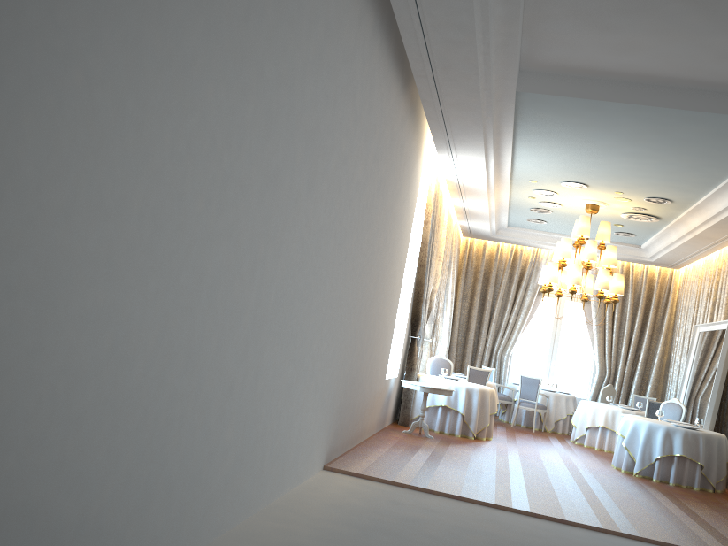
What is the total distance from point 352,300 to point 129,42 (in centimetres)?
524

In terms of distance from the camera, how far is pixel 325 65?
18.2ft

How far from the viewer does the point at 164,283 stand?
3.54 m

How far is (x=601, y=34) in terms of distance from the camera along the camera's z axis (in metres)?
7.46

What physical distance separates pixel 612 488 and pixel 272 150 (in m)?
7.39

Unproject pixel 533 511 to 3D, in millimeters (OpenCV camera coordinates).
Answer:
(1620, 2272, 7614)

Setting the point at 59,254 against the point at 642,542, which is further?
the point at 642,542

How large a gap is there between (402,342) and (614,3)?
23.0 feet

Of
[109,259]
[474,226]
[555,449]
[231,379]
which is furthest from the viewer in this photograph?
[474,226]

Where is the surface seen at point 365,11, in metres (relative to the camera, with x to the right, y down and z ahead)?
(0.01, -2.17, 6.49)

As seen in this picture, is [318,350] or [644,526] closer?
[318,350]

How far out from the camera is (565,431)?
17.0 metres

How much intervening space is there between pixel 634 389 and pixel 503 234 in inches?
179

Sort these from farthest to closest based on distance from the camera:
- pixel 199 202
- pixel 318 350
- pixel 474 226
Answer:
pixel 474 226 → pixel 318 350 → pixel 199 202

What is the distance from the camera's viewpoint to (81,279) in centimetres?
285

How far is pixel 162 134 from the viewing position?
129 inches

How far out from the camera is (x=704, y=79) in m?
8.13

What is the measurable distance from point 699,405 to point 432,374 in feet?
15.0

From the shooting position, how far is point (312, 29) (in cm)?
512

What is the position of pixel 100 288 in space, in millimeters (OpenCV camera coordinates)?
(-1015, 61, 2994)

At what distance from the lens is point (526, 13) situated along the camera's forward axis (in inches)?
287

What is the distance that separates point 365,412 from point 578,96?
459 cm
